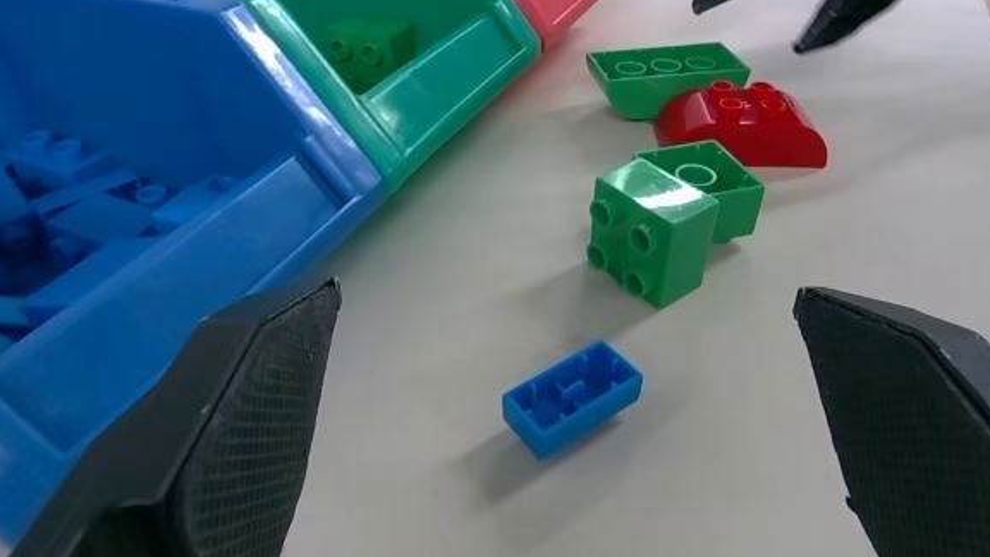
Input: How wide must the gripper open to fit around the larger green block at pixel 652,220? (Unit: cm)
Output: That'd be about 3.9 centimetres.
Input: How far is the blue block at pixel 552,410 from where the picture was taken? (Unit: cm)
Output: Somewhere near 16.4 centimetres.
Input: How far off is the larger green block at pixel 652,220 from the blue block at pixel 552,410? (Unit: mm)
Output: I'd say 62 millimetres.
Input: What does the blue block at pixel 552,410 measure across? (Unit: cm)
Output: About 1.8 centimetres.
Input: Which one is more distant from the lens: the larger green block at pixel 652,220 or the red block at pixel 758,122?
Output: It would be the red block.
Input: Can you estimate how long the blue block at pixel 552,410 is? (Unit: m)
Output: I'd guess 0.033 metres.
